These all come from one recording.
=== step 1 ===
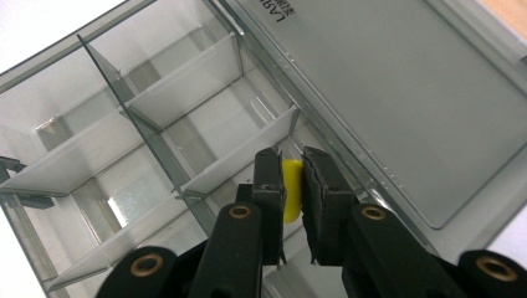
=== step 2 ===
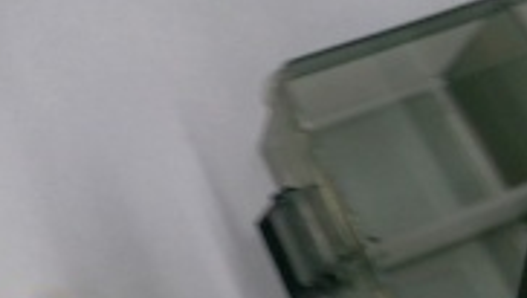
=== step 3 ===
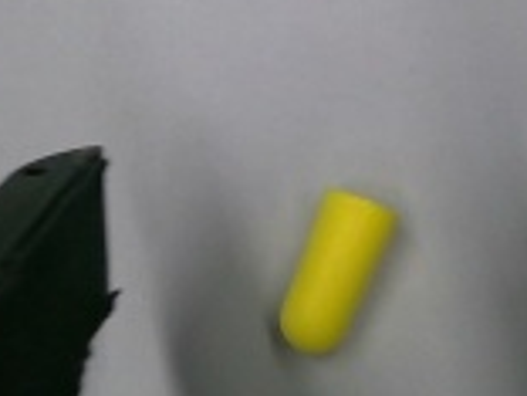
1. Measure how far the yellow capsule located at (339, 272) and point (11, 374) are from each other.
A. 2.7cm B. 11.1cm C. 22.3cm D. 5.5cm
D. 5.5cm
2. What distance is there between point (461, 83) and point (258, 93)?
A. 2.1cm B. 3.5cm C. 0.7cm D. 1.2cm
B. 3.5cm
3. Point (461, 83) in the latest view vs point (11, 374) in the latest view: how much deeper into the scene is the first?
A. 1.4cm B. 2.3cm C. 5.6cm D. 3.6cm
C. 5.6cm
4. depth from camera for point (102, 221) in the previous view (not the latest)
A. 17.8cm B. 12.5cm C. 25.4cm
A. 17.8cm
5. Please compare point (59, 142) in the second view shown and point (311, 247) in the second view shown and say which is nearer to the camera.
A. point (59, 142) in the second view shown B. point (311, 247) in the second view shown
B. point (311, 247) in the second view shown
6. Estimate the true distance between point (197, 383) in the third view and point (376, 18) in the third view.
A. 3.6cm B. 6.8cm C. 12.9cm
B. 6.8cm
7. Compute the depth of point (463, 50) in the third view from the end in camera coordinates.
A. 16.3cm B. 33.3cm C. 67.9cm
A. 16.3cm
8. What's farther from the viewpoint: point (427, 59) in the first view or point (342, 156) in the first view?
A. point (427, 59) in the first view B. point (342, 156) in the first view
A. point (427, 59) in the first view
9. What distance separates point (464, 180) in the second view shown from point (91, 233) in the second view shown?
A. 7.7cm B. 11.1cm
B. 11.1cm
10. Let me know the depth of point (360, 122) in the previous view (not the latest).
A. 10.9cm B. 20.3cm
B. 20.3cm
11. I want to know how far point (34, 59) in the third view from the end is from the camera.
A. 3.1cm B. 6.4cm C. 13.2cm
C. 13.2cm
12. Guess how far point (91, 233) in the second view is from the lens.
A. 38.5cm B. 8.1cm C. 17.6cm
C. 17.6cm
